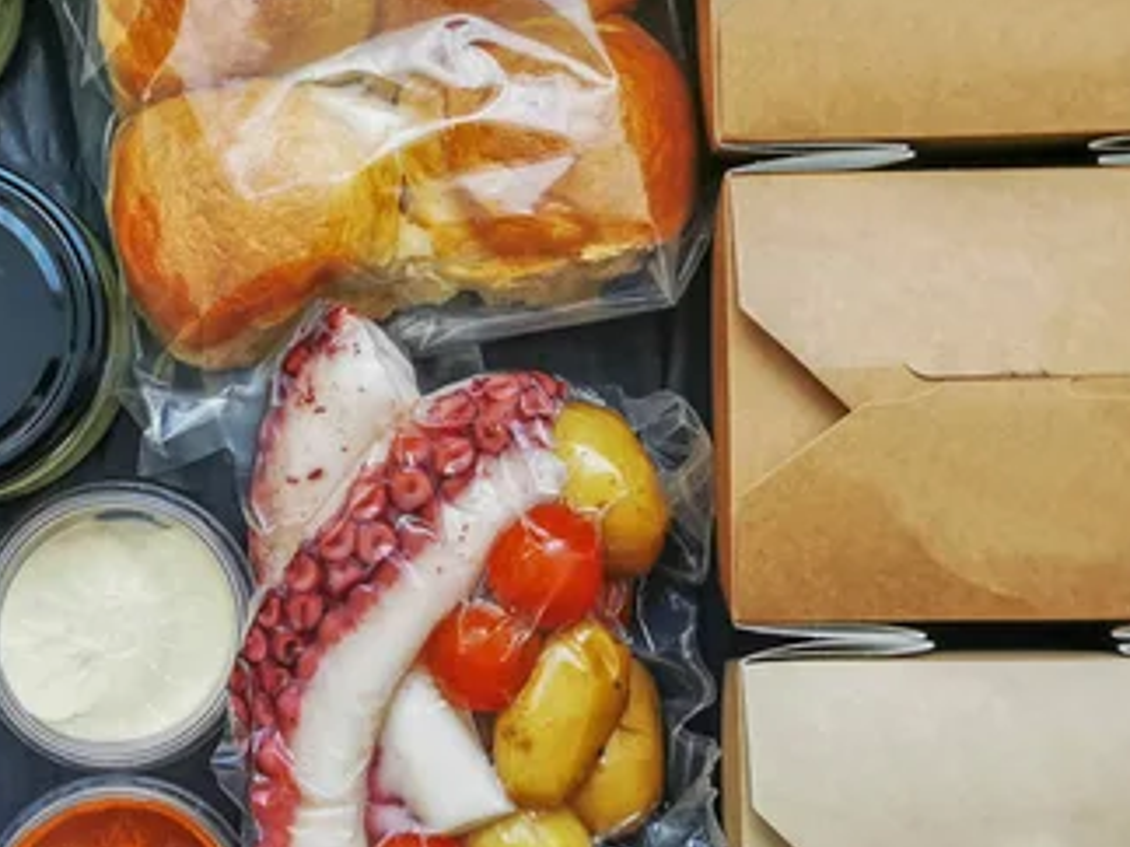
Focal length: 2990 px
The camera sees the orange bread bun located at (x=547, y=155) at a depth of 26.4 inches.
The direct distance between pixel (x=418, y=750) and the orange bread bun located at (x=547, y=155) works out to 5.3 inches.
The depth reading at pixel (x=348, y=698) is 25.7 inches.
